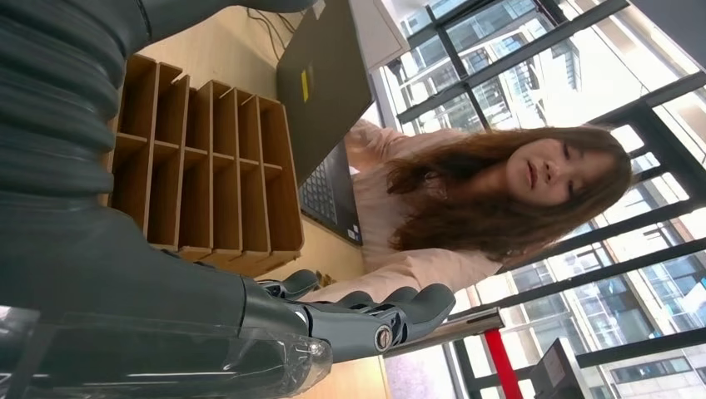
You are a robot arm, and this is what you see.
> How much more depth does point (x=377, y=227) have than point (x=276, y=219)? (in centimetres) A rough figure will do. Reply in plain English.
The distance from the camera to point (x=377, y=227) minus the distance to point (x=276, y=219) comes out to 40 centimeters.
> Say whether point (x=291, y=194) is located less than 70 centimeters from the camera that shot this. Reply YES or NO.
YES
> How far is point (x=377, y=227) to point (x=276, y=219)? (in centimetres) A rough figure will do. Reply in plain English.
The segment joining point (x=377, y=227) and point (x=276, y=219) has a length of 42 centimeters.
